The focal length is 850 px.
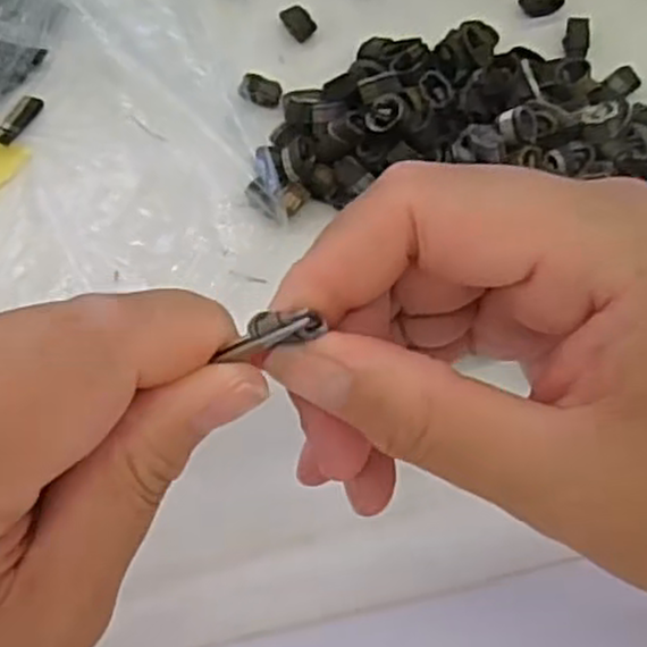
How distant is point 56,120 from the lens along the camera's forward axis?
37.2 centimetres

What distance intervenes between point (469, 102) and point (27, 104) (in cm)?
19.1

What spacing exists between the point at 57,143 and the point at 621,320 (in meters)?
0.274

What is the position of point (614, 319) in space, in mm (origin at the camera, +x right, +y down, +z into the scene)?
(57, -1, 174)

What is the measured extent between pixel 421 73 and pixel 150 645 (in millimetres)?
244

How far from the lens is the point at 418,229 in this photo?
0.178 meters

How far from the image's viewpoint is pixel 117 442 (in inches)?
6.86

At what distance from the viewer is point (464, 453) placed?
17.8 centimetres

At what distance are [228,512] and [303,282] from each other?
13.8cm

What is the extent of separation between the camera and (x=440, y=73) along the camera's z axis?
354mm

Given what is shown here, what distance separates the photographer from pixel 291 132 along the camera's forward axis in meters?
0.358

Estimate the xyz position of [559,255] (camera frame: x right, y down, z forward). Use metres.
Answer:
(0.046, -0.013, 0.172)

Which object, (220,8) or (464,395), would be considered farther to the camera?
(220,8)

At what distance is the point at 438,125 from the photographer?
344 mm

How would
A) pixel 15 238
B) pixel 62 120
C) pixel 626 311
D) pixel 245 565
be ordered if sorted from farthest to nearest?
pixel 62 120 → pixel 15 238 → pixel 245 565 → pixel 626 311

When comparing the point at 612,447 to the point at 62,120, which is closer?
the point at 612,447

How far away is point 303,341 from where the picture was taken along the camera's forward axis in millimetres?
182

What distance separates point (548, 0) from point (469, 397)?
0.279m

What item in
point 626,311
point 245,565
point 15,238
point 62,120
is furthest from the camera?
point 62,120

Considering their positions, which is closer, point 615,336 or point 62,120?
point 615,336

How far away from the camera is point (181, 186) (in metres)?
0.350

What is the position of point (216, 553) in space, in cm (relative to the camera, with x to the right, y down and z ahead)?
(-3.8, 8.0, 29.5)
